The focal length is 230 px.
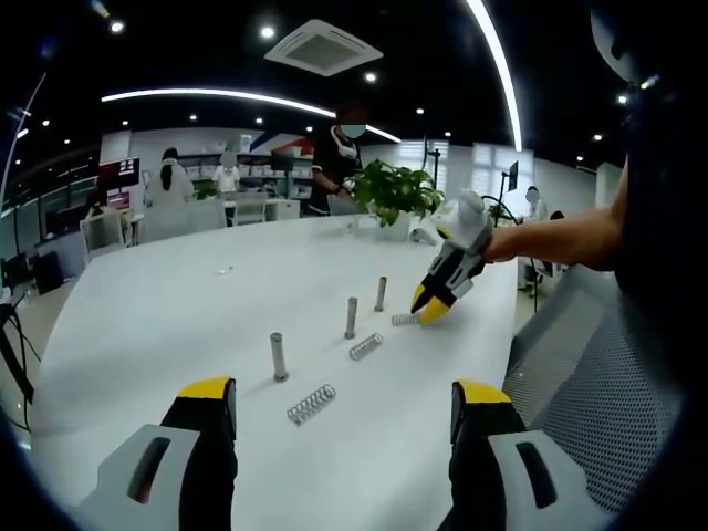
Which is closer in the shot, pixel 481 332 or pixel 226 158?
pixel 481 332

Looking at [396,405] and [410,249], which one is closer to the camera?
[396,405]

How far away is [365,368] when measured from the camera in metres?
0.259

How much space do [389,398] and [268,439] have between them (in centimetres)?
12.7

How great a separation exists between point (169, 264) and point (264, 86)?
160.40 inches

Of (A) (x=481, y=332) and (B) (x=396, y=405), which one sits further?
(A) (x=481, y=332)

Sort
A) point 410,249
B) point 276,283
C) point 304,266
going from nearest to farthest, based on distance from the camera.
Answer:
point 276,283
point 304,266
point 410,249

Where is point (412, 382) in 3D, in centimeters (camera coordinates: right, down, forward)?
(7.0, 12.1, 23.9)

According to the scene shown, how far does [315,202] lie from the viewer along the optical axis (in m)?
1.723

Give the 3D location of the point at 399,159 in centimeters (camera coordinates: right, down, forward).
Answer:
(114.6, -267.3, 488.9)

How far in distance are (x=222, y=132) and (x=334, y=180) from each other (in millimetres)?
4049

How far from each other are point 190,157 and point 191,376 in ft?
16.541

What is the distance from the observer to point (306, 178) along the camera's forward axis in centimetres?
455.1

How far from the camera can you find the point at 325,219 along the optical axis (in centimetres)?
138.8

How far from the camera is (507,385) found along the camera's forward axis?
254 mm

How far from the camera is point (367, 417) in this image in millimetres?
192

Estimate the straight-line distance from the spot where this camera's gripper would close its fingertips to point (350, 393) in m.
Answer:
0.124

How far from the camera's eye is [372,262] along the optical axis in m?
0.648

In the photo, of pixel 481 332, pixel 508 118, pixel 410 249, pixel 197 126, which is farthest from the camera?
pixel 197 126

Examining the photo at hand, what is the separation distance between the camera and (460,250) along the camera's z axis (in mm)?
333

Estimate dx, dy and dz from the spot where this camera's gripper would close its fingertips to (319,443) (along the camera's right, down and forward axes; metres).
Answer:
(-0.030, 0.084, 0.046)

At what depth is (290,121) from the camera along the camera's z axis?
4.313m

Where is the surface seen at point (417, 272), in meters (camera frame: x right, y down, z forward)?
(0.175, -0.006, 0.595)

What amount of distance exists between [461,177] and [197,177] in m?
5.397

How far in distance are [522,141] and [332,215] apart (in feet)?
14.732

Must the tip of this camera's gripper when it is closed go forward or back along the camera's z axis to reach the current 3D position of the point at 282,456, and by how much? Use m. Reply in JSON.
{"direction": "forward", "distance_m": 0.027}

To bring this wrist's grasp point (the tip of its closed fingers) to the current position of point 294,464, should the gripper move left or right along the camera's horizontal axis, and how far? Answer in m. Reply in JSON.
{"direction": "left", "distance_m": 0.048}
